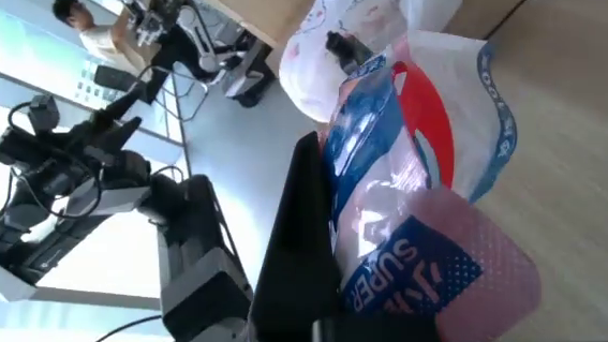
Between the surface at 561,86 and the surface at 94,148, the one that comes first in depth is the surface at 561,86.
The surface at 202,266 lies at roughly 0.555 metres from the camera.
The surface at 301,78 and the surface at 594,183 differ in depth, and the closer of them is the surface at 594,183.
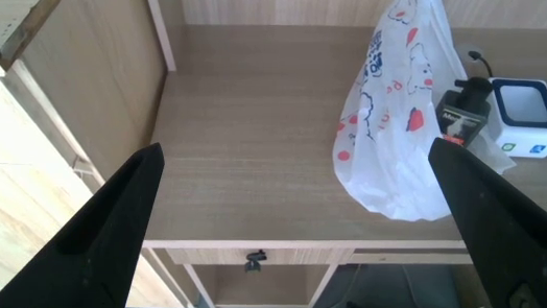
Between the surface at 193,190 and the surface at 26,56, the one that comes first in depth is the surface at 26,56.
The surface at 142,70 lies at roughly 0.544 metres from the camera.
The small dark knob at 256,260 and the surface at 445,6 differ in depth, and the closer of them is the small dark knob at 256,260.
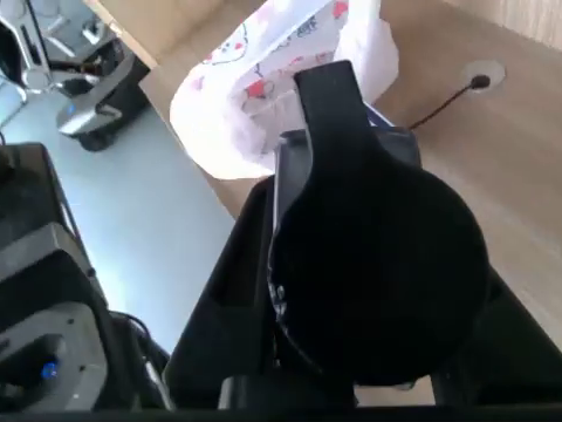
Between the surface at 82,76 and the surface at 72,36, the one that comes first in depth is the surface at 82,76.
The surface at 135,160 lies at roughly 2.021 metres from the camera.
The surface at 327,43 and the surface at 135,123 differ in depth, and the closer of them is the surface at 327,43.
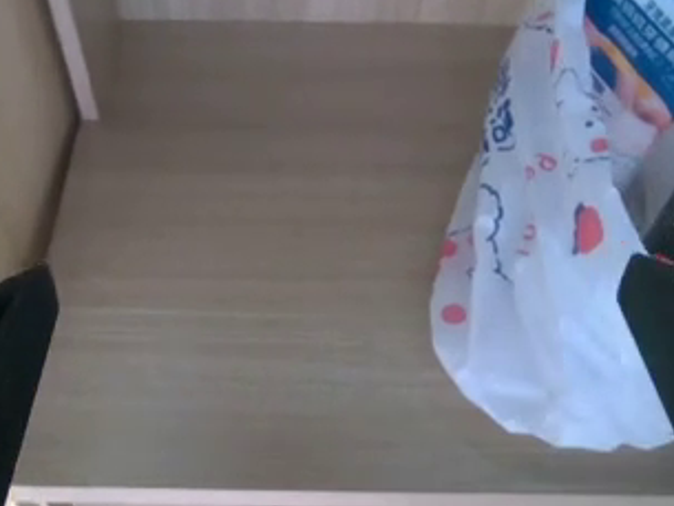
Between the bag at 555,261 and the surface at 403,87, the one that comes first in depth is the bag at 555,261.
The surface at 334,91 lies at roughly 0.678 metres from the camera.
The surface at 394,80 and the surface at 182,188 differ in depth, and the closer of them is the surface at 182,188.
